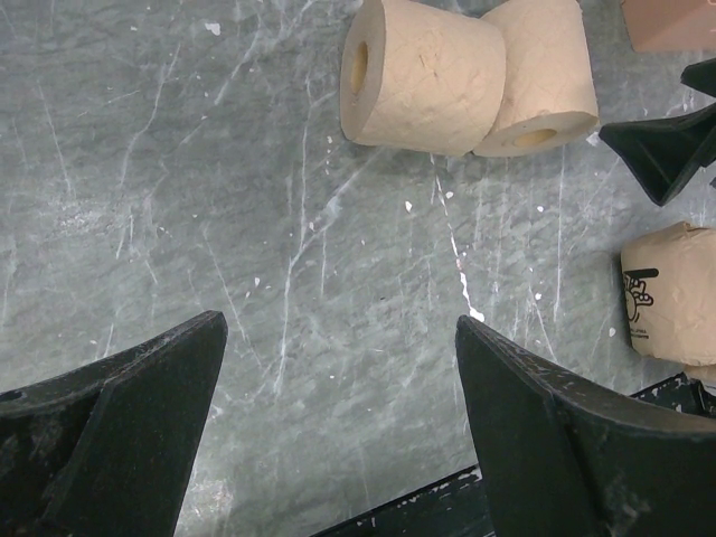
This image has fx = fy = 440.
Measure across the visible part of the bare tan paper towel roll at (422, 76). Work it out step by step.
True size ~ 14.4 cm
Edge pixels: (341, 67), (502, 86)
Apparent size = sqrt((502 - 341)**2 + (86 - 67)**2) = 162 px
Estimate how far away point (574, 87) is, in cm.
36.5
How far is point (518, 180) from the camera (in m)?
0.46
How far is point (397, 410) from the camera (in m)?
0.39
